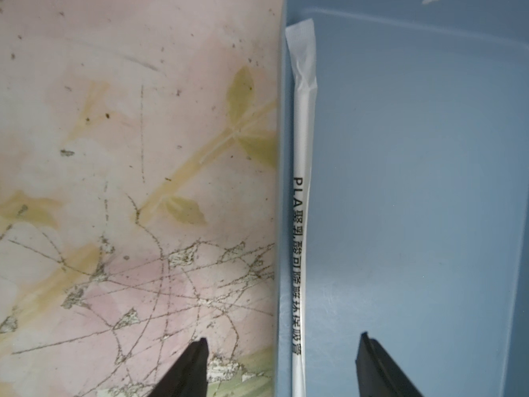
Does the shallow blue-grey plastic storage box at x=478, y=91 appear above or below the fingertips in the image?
above
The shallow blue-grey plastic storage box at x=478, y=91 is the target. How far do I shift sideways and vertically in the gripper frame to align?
right by 114 mm, then up by 74 mm
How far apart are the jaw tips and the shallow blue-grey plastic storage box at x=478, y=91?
about 173 mm
